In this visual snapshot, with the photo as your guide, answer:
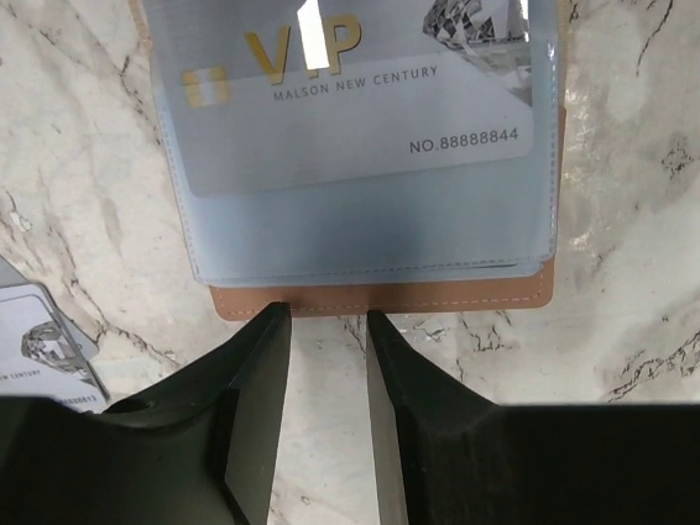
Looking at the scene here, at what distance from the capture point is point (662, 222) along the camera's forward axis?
131mm

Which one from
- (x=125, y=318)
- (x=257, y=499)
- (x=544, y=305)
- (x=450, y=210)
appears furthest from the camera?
(x=125, y=318)

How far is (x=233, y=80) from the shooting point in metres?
0.115

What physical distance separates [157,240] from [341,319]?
0.065m

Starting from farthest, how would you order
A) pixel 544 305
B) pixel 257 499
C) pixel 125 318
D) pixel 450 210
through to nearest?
pixel 125 318
pixel 544 305
pixel 450 210
pixel 257 499

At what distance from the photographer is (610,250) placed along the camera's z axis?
0.137 meters

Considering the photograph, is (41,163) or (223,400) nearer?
(223,400)

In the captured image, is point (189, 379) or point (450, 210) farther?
point (450, 210)

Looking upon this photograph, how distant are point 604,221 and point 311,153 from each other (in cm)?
8.2

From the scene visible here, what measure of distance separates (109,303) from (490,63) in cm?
14.4

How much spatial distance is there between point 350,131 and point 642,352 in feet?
0.376

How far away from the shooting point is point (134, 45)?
0.416ft

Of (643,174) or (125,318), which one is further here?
(125,318)

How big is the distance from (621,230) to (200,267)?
12.0cm

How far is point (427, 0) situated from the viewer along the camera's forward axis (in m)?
0.104

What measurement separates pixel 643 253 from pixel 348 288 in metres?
0.085

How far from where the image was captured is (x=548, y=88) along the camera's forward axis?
0.108 m

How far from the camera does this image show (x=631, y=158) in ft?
0.409

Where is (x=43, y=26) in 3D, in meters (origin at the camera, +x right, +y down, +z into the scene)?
(-0.082, -0.063, 0.127)

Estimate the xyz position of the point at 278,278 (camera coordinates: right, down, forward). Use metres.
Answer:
(-0.021, 0.005, 0.139)

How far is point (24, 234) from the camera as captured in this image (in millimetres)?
160

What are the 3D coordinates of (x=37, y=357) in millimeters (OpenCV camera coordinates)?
(-120, 36, 182)

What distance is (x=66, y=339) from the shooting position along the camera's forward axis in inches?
6.94
